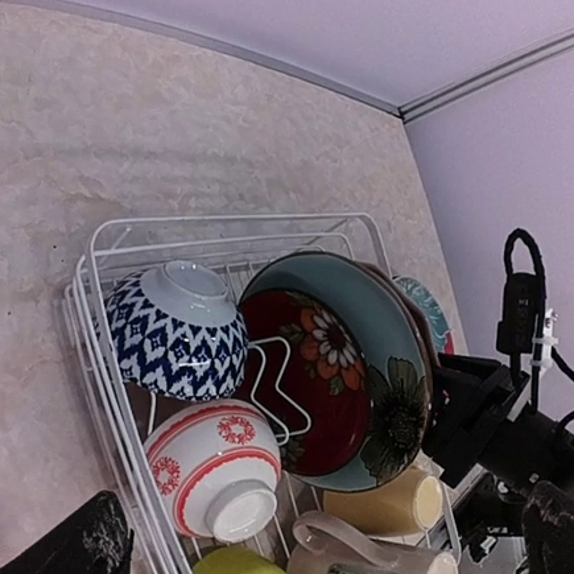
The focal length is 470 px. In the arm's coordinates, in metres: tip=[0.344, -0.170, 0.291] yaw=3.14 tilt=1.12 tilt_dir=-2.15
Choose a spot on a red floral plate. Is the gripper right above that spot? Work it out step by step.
Red floral plate: at (323, 372)
Going straight down, the gripper lands at: (27, 468)
Offset right in the picture ≈ 0.171 m
Offset up in the picture ≈ 0.083 m
Picture right, in the arm's axes = (cos(yaw), sin(yaw)) = (cos(3.14), sin(3.14)) = (-1.000, 0.002)
Picture up, in the arm's axes = (-sin(yaw), cos(yaw)) = (-0.002, -1.000)
Move = offset right · picture right + offset up · picture up = 0.171 · (-1.000, 0.002) + 0.083 · (-0.002, -1.000) = (-0.171, -0.083) m
Goal = tip + move = (0.344, -0.170) + (-0.171, -0.083) = (0.173, -0.253) m
Length of the move = √((-0.171)² + (-0.083)²) = 0.190 m
Lined up (within 0.02 m)? 0.190 ≥ 0.02, so no
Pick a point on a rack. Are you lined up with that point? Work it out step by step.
Rack: at (232, 246)
Going straight down, the gripper lands at: (27, 468)
Offset right in the picture ≈ 0.174 m
Offset up in the picture ≈ 0.236 m
Picture right, in the arm's axes = (cos(yaw), sin(yaw)) = (cos(3.14), sin(3.14)) = (-1.000, 0.002)
Picture up, in the arm's axes = (-sin(yaw), cos(yaw)) = (-0.002, -1.000)
Move = offset right · picture right + offset up · picture up = 0.174 · (-1.000, 0.002) + 0.236 · (-0.002, -1.000) = (-0.174, -0.236) m
Goal = tip + move = (0.344, -0.170) + (-0.174, -0.236) = (0.170, -0.406) m
Length of the move = √((-0.174)² + (-0.236)²) = 0.293 m
Lined up (within 0.02 m)? 0.293 ≥ 0.02, so no
